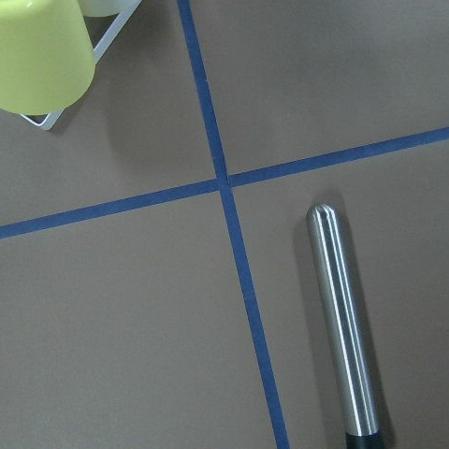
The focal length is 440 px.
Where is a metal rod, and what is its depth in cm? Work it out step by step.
Position in the image: (357, 406)
Opposite edges: (327, 330), (357, 324)
Span in the image = √((357 - 327)² + (330 - 324)²) = 31 px
Actual span ≈ 2.3 cm
Distance from the camera = focal length · actual span / span in the image = 440 · 2.3 / 31 = 32.6 cm
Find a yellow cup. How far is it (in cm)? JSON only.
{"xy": [25, 50], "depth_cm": 22.2}
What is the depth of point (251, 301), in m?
0.34
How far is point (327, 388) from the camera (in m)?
0.34
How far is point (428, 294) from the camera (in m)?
0.35
